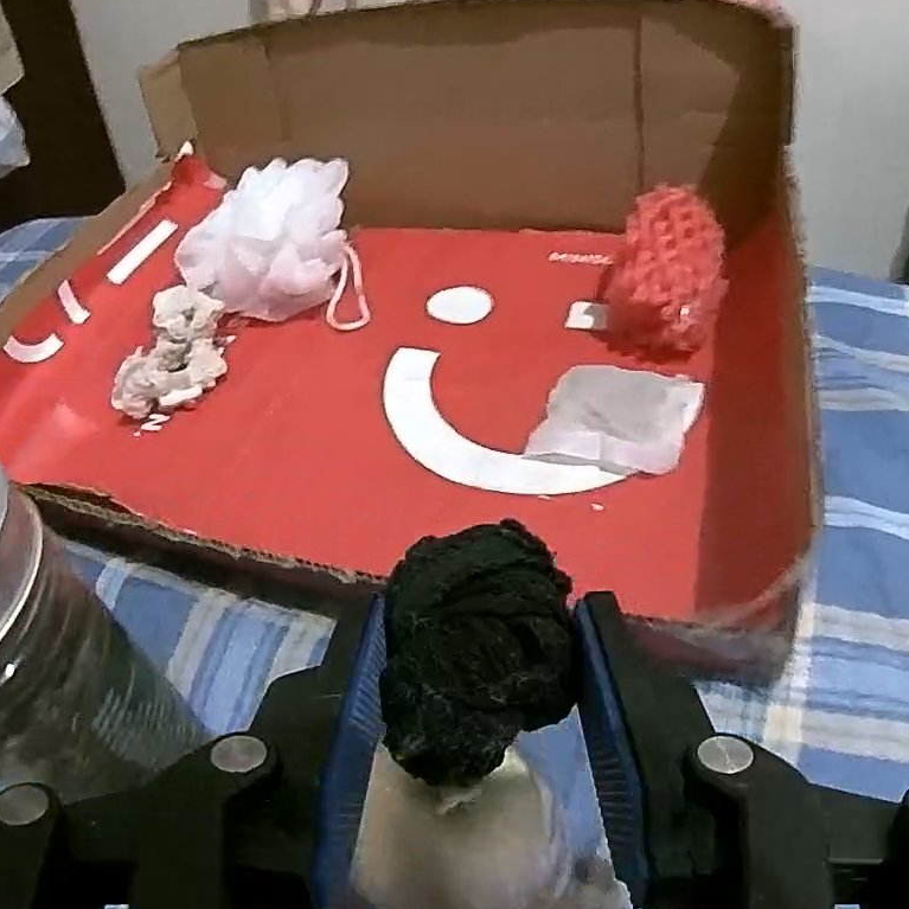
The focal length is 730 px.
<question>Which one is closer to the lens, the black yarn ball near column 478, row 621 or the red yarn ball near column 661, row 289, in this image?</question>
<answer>The black yarn ball</answer>
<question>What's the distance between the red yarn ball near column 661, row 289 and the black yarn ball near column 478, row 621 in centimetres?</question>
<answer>21.6 cm</answer>
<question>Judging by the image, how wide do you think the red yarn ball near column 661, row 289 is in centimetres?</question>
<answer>5.1 cm</answer>
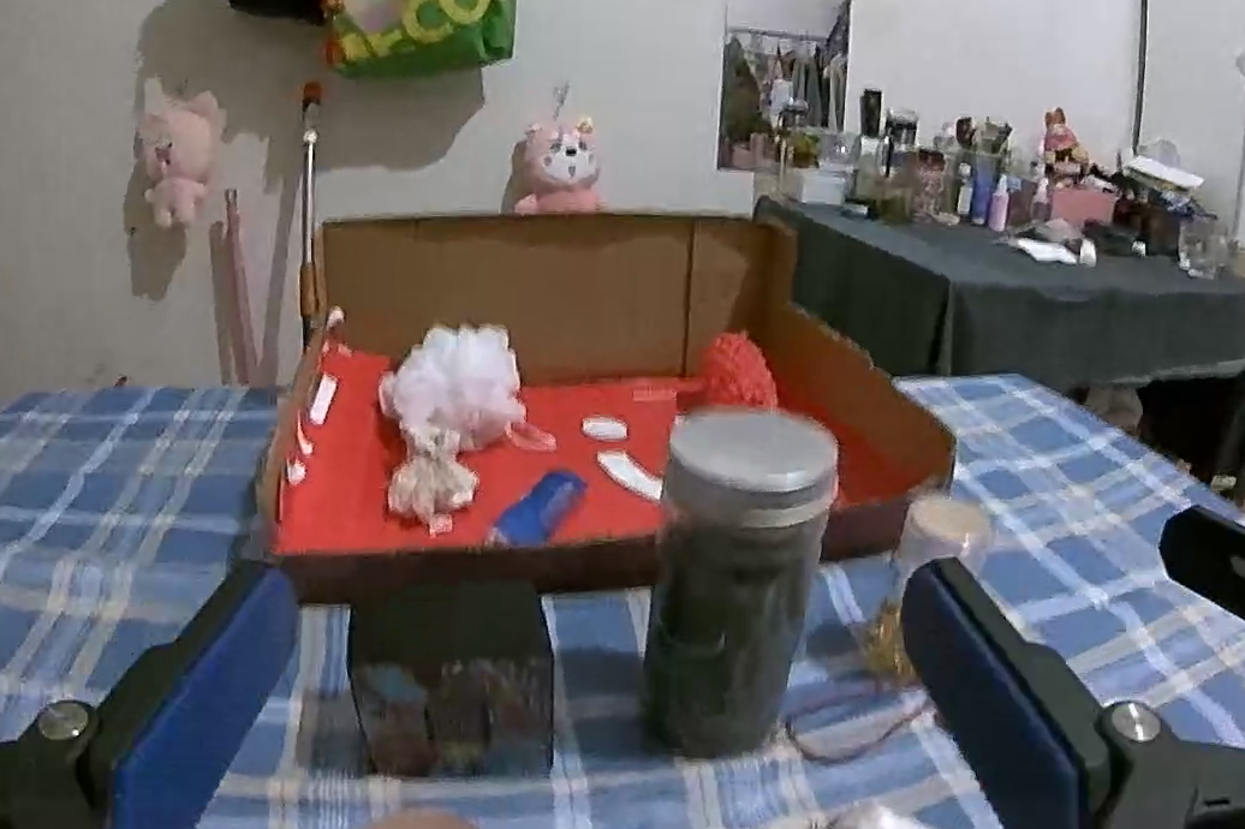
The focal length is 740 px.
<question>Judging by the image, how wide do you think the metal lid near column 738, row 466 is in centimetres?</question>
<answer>5.3 cm</answer>
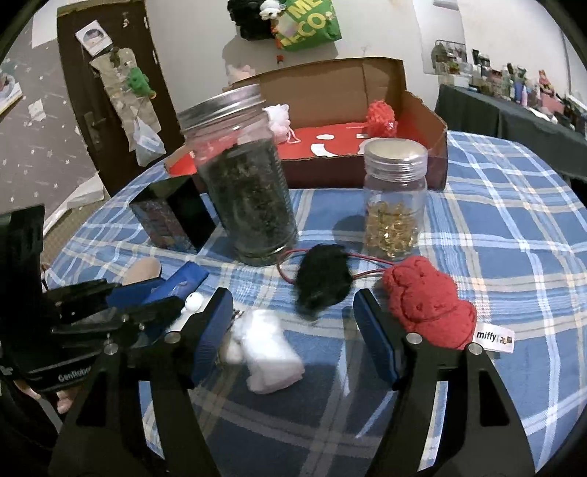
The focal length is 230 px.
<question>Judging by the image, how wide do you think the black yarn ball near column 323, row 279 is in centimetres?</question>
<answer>3.4 cm</answer>
